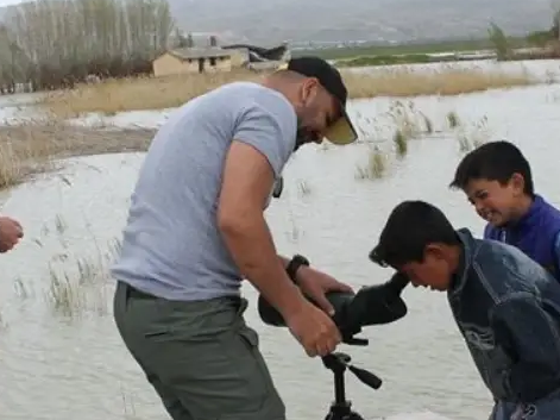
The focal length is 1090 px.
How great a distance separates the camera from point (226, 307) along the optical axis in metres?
2.98

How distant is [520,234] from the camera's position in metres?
3.53

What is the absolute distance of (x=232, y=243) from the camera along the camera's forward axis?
2.77 meters

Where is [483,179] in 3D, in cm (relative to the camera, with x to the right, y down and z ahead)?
(64, -10, 344)

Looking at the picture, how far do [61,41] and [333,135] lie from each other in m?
64.0

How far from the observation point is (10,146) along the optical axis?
2108 cm

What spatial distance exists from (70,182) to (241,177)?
16.4 m

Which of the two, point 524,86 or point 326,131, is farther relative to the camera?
point 524,86

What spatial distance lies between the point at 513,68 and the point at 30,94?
79.0ft

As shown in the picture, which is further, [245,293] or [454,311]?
[245,293]

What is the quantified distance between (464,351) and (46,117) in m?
26.7

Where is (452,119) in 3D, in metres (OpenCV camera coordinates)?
(3.82, -2.00, 24.05)

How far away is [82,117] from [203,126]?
31.7 m

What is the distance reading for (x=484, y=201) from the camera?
348 cm

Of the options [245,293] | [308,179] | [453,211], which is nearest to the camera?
[245,293]

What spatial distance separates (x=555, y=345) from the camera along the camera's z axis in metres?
3.13

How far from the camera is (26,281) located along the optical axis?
37.5 feet

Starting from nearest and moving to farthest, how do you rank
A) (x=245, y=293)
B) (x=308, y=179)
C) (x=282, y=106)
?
(x=282, y=106), (x=245, y=293), (x=308, y=179)

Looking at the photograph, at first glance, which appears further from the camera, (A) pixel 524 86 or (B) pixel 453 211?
(A) pixel 524 86

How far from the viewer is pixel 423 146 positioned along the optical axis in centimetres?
2117

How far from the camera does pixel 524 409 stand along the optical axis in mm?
3315

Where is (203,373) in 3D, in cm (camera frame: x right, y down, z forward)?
(-20, 44, 292)

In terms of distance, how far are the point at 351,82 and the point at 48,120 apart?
12.5 meters
